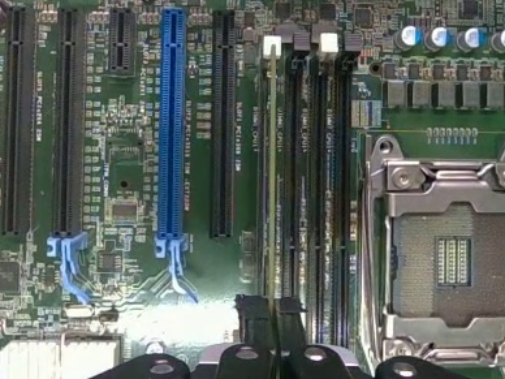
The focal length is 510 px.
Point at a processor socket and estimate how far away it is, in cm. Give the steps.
Pixel: (456, 285)
Edges: (457, 364), (461, 161)
Apparent size = sqrt((461 - 457)**2 + (364 - 161)**2) = 203 px
Physical size ~ 8.2 cm
Depth = focal length * physical size / apparent size = 510 * 8.2 / 203 = 20.6 cm
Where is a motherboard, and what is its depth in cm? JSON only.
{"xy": [191, 50], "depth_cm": 21.0}
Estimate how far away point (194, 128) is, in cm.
20.9
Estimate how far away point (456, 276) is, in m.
0.208
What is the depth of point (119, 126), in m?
0.208
